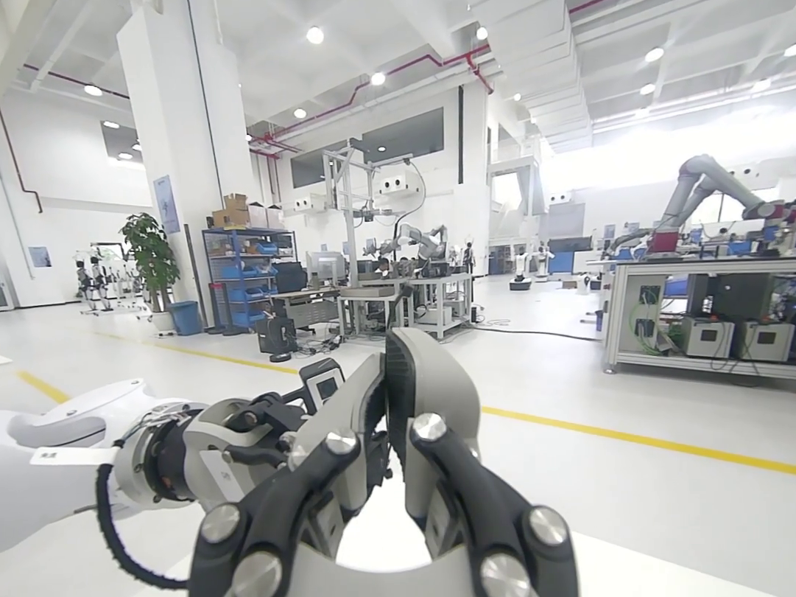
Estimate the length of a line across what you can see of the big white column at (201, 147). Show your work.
Real size ≈ 118.2 cm
Opposite edges: (143, 160), (245, 138)
Size in the image = √((245 - 143)² + (160 - 138)²) = 104 px
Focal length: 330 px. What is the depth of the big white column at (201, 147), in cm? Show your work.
Depth = focal length × real size / size in the image = 330 × 118.2 / 104 = 375.1 cm
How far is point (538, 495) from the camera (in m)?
1.448
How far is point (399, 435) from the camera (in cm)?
11.1
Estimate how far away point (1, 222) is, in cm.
544.8
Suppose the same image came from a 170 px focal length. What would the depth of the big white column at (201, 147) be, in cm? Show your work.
Depth = focal length × real size / size in the image = 170 × 118.2 / 104 = 193.2 cm
